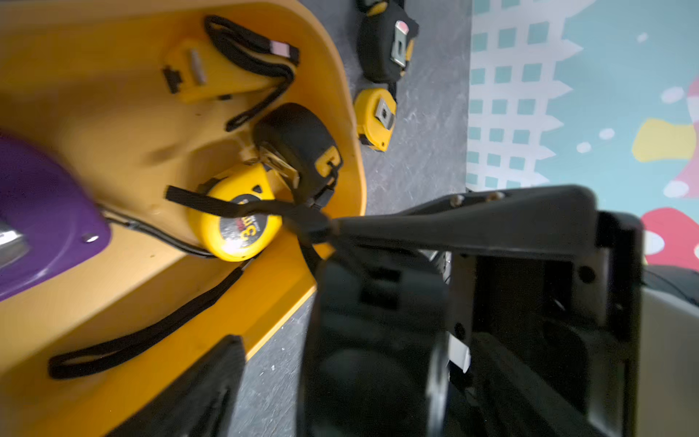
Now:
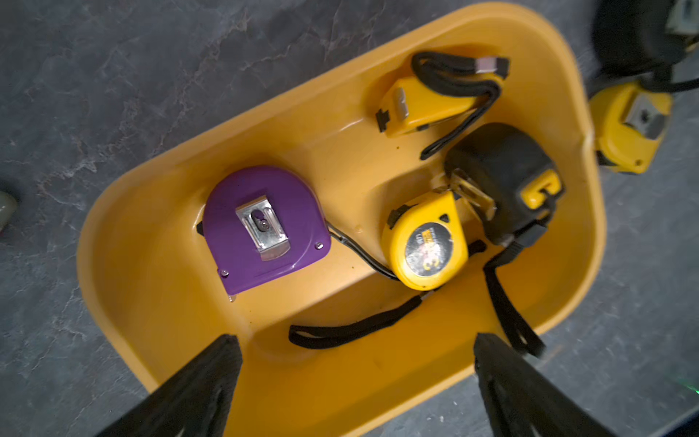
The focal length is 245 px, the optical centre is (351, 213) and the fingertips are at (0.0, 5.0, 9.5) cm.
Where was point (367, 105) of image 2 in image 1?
[148, 57]
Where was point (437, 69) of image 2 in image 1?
[233, 39]
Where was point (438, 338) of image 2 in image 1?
[261, 299]
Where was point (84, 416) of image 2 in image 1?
out of view
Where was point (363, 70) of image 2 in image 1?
[135, 14]
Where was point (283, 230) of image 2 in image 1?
[11, 227]
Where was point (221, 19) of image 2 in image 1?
out of view
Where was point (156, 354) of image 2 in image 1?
out of view
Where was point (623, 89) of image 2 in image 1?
[374, 92]
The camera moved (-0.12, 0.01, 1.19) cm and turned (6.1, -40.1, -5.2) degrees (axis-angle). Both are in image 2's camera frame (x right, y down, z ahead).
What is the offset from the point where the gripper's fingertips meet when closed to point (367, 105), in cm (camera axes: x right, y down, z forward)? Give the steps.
In image 1: (148, 57)
Lens distortion: small
Without the rotation = (148, 57) rotated by (-6.1, 40.1, 5.2) degrees = (366, 114)
Disparity in y = 114 − 105 = 9 px, too small to triangulate
Depth by eye ≈ 15.4 cm
Right of the camera ≈ 1.0 cm
Down from the camera ≈ -6.4 cm
Offset = (right, down, depth) − fingertips = (1.0, -6.4, 15.4) − (0.0, 5.0, 9.5) = (1.0, -11.4, 5.9) cm
Between the fingers? no
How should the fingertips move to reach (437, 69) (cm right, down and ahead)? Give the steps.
In image 1: (233, 39)
Lens distortion: small, but non-square pixels can throw off triangulation
Depth by eye ≈ 11.7 cm
Right of the camera ≈ 4.1 cm
Down from the camera ≈ -6.5 cm
Offset = (right, down, depth) − fingertips = (4.1, -6.5, 11.7) − (0.0, 5.0, 9.5) = (4.1, -11.5, 2.2) cm
Between the fingers? no
